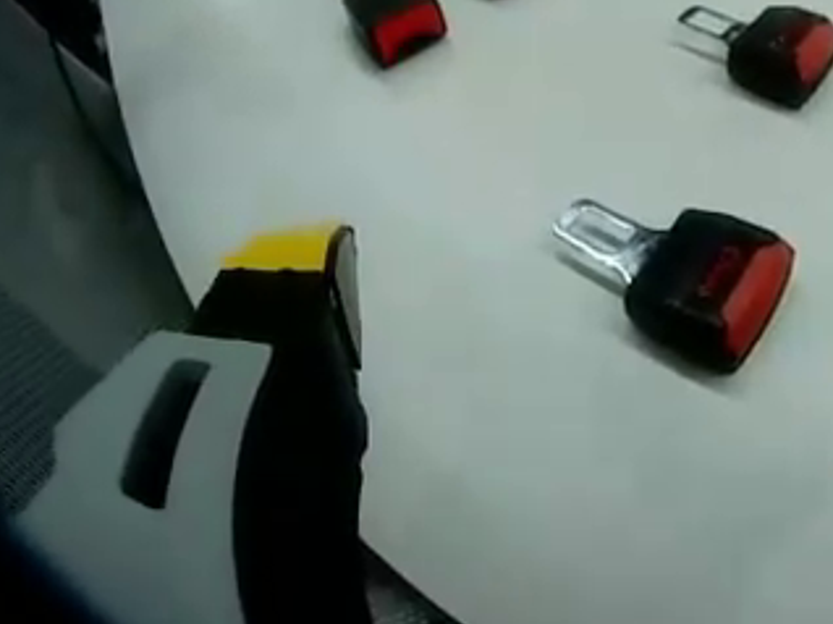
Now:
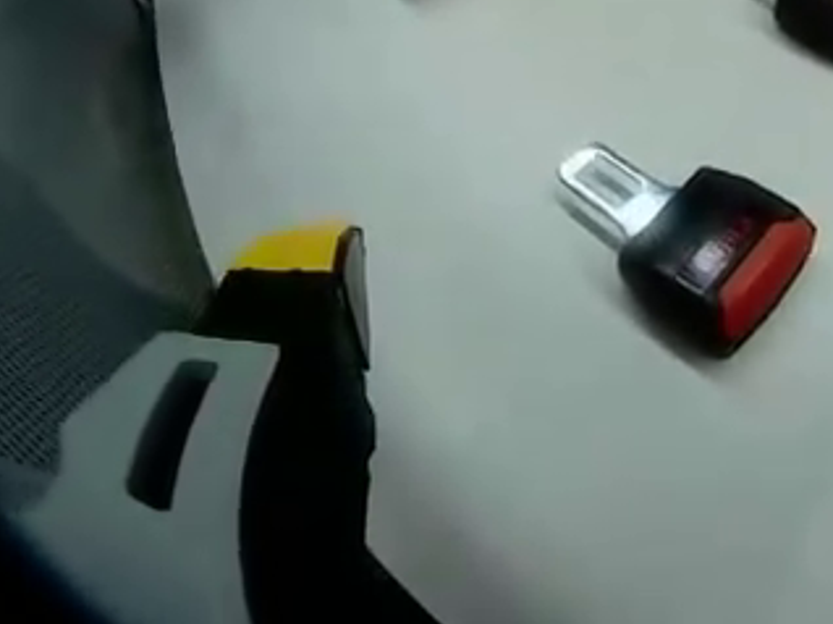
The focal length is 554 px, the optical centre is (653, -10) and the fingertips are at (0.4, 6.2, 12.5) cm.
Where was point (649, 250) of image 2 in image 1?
[651, 287]
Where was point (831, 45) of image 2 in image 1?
[783, 94]
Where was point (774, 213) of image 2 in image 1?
[756, 242]
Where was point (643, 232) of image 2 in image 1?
[641, 272]
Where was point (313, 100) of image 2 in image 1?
[298, 177]
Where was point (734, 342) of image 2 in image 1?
[739, 357]
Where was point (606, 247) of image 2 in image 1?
[605, 291]
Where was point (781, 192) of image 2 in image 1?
[758, 223]
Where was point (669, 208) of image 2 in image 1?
[662, 248]
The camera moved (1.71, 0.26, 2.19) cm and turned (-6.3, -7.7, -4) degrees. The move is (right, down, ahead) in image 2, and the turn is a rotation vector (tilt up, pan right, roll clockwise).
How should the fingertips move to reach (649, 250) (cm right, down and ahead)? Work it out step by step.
Match in image 1: (651, 287)
Lens distortion: significant, but it mostly cancels in the depth
Corrected for the turn = (651, 287) rotated by (6.3, 7.7, 4) degrees = (706, 216)
Parallax in x = 706 - 649 = 57 px
Pixels from centre = 706 - 653 = 53 px
Depth = (focal length * move right - pixels from centre * move ahead) / parallax = (554 * 1.71 - 53 * 2.19) / 57 = (947.34 - 116.07) / 57 = 831.27 / 57 = 14.6 cm
Right of the camera ~ -0.1 cm
Down from the camera ~ 7.4 cm
From the fingertips = (right, down, depth) - fingertips = (-0.1, 7.4, 14.6) - (0.4, 6.2, 12.5) = (-0.5, 1.2, 2.1) cm
Is that point where the fingertips would close? no
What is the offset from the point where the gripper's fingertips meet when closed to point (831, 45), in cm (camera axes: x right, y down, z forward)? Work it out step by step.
Match in image 1: (783, 94)
Lens distortion: too large to triangulate
Estimated depth ~ 23.8 cm
Right of the camera ~ 8.0 cm
Down from the camera ~ 2.5 cm
From the fingertips = (right, down, depth) - fingertips = (8.0, 2.5, 23.8) - (0.4, 6.2, 12.5) = (7.6, -3.7, 11.3) cm
Is that point where the fingertips would close? no
